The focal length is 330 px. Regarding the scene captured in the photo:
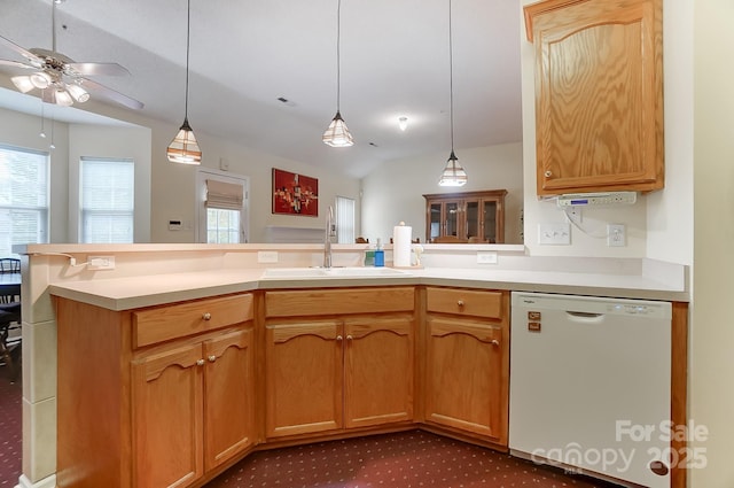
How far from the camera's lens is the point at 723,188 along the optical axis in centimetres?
122

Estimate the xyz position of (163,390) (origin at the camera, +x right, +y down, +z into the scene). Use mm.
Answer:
(-720, 519, 1177)

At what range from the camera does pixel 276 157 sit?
5430 mm

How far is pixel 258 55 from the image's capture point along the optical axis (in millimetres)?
3082

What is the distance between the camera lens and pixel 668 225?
141 centimetres

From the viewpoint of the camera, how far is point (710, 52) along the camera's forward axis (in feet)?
4.00

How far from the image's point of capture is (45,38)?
2736mm

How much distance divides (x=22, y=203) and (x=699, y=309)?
554cm

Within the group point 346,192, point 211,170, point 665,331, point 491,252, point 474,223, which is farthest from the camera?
point 346,192

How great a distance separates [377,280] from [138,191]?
3.74 meters

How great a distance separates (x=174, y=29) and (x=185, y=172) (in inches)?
76.5

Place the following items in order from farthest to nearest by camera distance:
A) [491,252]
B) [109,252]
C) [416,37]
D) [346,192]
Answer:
[346,192] > [416,37] > [491,252] > [109,252]

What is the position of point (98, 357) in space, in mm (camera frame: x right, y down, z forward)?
(-934, 394, 1156)

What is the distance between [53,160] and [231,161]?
6.30ft

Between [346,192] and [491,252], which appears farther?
[346,192]

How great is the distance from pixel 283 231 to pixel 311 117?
1.88m

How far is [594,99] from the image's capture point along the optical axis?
4.96ft

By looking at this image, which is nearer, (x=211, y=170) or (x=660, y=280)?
(x=660, y=280)

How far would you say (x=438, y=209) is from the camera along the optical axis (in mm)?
5863

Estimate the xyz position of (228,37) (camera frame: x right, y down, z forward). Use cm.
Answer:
(-116, -174, 280)

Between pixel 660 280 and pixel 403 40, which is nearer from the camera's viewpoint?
pixel 660 280

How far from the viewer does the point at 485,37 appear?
275cm

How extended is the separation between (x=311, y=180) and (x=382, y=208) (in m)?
1.70
